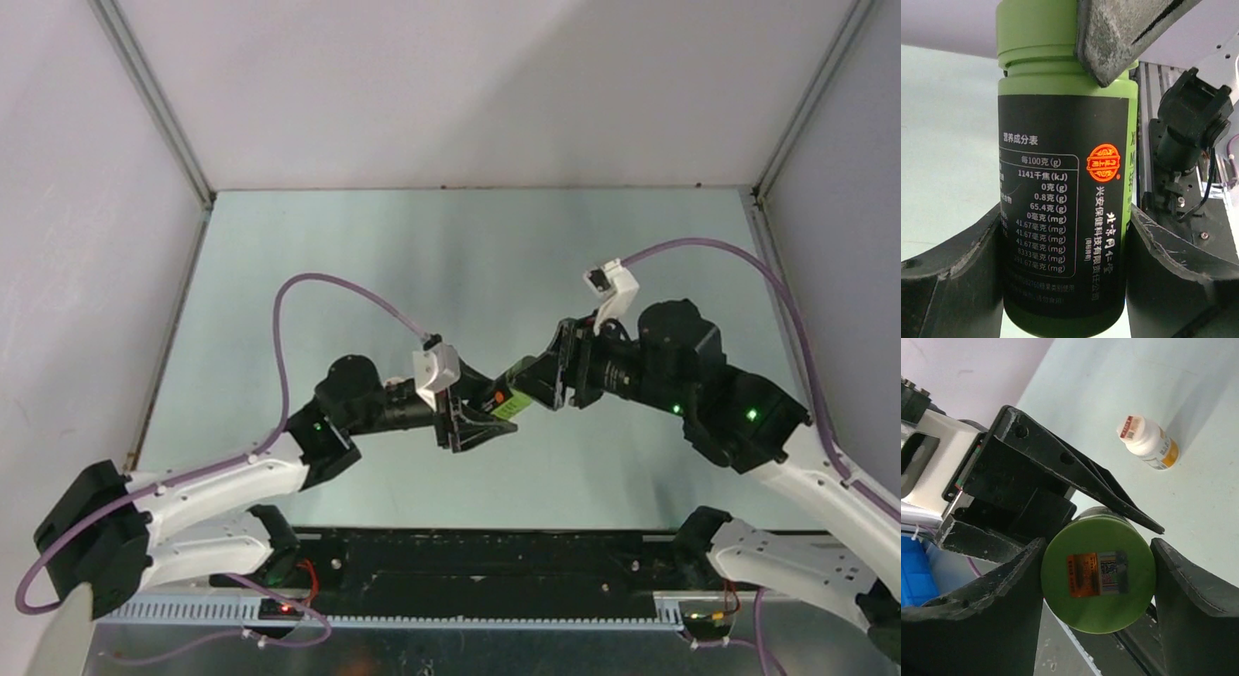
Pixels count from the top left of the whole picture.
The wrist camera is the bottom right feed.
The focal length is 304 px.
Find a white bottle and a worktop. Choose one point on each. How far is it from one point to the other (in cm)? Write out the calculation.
White bottle: at (1149, 443), depth ≈ 38.6 cm
Worktop: at (1236, 395), depth ≈ 41.7 cm
Gap in the image plane ≈ 14.7 cm
Depth gap = 41.7 − 38.6 = 3.1 cm
Distance = √(gap in the image plane² + depth gap²) = √(14.7² + 3.1²) = 15.0 cm
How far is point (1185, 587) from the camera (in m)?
0.085
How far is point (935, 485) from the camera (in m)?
0.184
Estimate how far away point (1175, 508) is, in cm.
43.6
